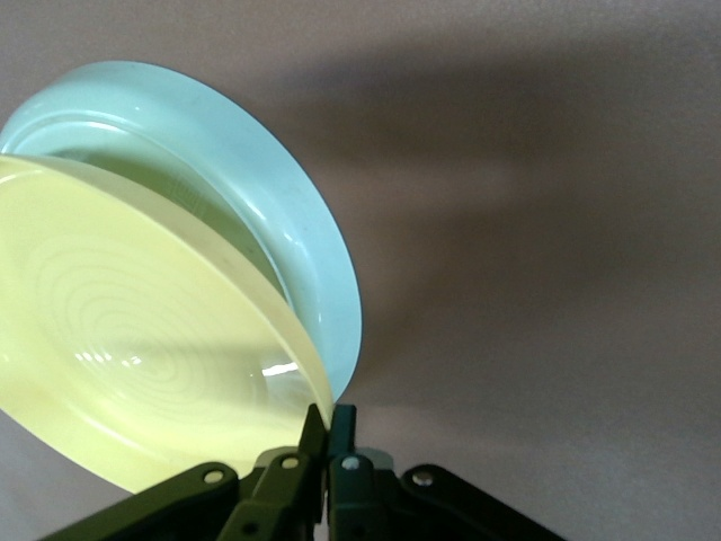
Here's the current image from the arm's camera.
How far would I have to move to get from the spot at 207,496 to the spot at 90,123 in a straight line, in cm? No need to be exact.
13 cm.
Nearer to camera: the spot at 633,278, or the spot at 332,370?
The spot at 633,278.
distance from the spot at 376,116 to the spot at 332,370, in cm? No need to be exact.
10 cm.
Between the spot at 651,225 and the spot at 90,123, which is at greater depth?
The spot at 90,123.
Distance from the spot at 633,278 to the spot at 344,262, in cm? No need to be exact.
10 cm.
